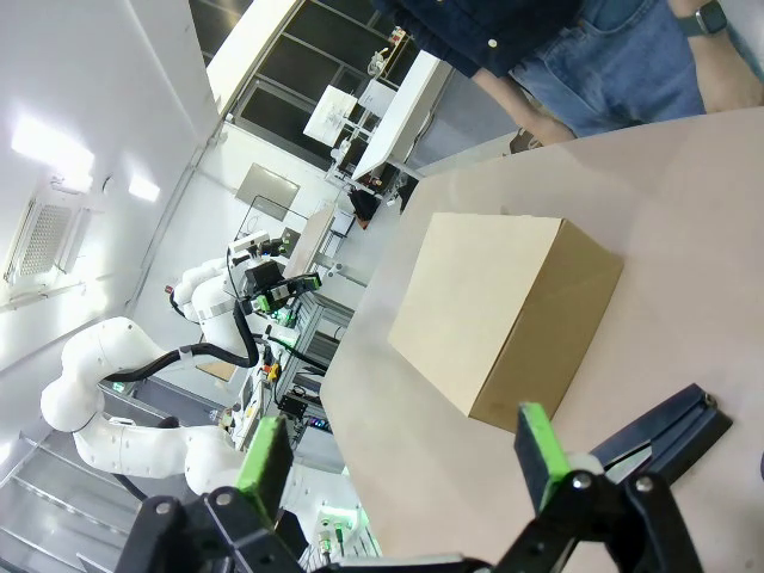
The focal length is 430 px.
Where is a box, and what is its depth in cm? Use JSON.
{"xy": [507, 297], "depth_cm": 36.3}
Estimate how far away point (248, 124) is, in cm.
557.1
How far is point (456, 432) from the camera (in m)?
0.489
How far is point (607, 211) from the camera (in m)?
0.403
